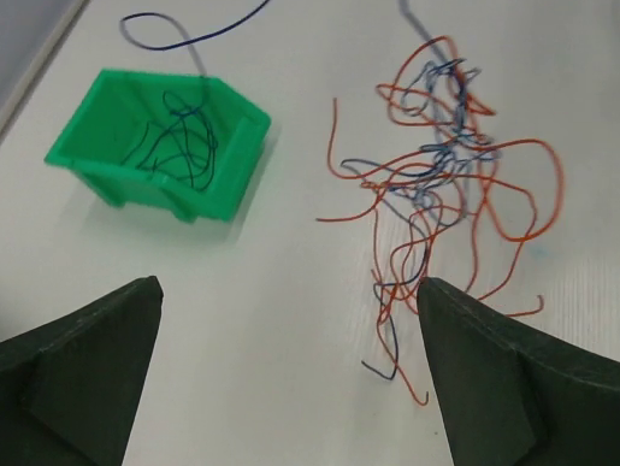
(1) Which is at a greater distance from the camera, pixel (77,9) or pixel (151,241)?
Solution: pixel (77,9)
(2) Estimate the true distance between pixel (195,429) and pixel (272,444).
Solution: 6.5 centimetres
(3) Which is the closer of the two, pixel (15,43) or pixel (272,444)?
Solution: pixel (272,444)
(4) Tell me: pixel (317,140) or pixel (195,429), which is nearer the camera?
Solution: pixel (195,429)
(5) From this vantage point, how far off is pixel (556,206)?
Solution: 38.9 centimetres
